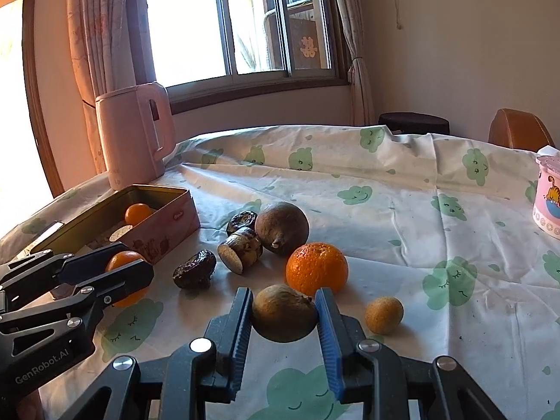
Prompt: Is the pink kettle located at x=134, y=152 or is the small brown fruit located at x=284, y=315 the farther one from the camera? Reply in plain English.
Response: Between the pink kettle located at x=134, y=152 and the small brown fruit located at x=284, y=315, the one lying at greater depth is the pink kettle.

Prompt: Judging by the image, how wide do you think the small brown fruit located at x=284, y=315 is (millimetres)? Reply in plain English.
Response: Side to side, the width of the small brown fruit located at x=284, y=315 is about 28 mm.

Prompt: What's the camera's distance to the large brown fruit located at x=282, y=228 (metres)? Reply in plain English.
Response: In camera coordinates, the large brown fruit located at x=282, y=228 has a depth of 0.221 m.

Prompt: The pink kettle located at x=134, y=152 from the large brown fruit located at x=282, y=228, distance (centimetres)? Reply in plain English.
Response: Straight-line distance, the pink kettle located at x=134, y=152 to the large brown fruit located at x=282, y=228: 42.6 cm.

